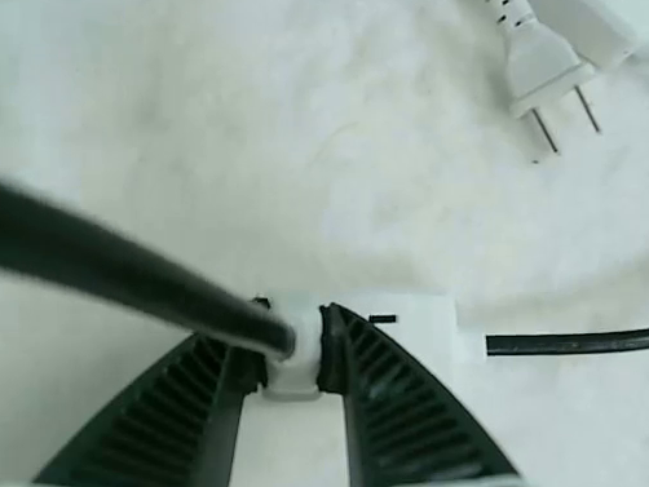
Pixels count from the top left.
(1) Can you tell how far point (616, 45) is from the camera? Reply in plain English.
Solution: The estimated depth of point (616, 45) from the camera is 16.8 cm.
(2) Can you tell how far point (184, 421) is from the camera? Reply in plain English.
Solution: The estimated depth of point (184, 421) from the camera is 9.5 cm.
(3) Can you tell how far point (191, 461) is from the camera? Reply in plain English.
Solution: The estimated depth of point (191, 461) from the camera is 8.7 cm.
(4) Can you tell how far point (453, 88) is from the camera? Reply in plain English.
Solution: The estimated depth of point (453, 88) from the camera is 16.9 cm.
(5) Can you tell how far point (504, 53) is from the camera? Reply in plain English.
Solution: The estimated depth of point (504, 53) from the camera is 17.2 cm.
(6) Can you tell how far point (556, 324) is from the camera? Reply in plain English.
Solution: The estimated depth of point (556, 324) from the camera is 15.6 cm.
